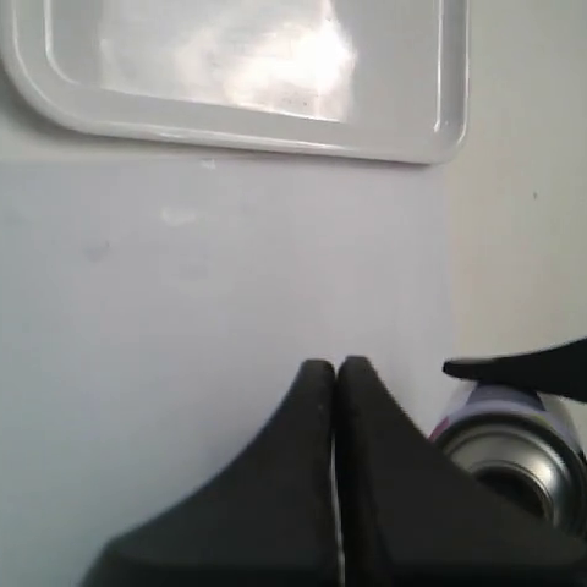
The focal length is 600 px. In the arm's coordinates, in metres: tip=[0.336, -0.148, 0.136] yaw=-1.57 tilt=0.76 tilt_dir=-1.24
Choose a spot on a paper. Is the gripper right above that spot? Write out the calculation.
Paper: pixel (190, 270)
Going straight down, the gripper lands at: (56, 305)
Offset right in the image ≈ 0.059 m
Offset up in the image ≈ 0.008 m
Image right, in the arm's axes = (cos(yaw), sin(yaw)) = (cos(-1.57), sin(-1.57)) = (0.001, -1.000)
Image up, in the arm's axes = (-sin(yaw), cos(yaw)) = (1.000, 0.001)
Move = offset right * image right + offset up * image up = 0.059 * (0.001, -1.000) + 0.008 * (1.000, 0.001) = (0.008, -0.059) m
Goal = tip + move = (0.336, -0.148) + (0.008, -0.059) = (0.344, -0.207) m
Length of the move = sqrt(0.008^2 + (-0.059)^2) = 0.060 m
Lined up (within 0.02 m)? 0.060 >= 0.02, so no
